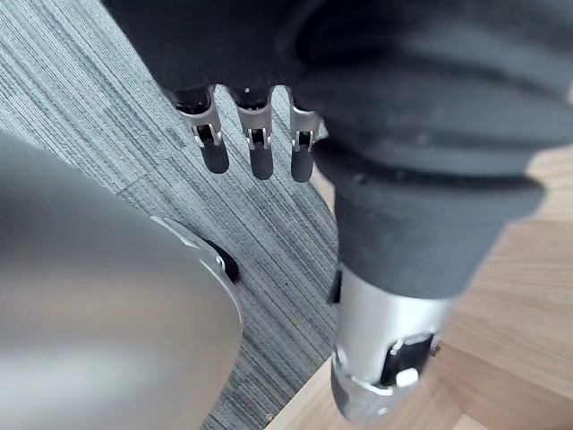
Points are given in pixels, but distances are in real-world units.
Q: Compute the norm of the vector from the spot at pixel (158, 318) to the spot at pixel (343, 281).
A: roughly 8.0 cm
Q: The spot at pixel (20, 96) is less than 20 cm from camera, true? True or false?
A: false
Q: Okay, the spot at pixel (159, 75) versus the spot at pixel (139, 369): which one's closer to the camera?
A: the spot at pixel (159, 75)
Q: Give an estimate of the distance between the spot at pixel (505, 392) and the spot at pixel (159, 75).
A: roughly 58.4 cm
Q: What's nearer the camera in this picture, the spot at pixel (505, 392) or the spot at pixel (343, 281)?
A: the spot at pixel (343, 281)
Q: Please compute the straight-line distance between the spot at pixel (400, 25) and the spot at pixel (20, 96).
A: roughly 71.4 cm
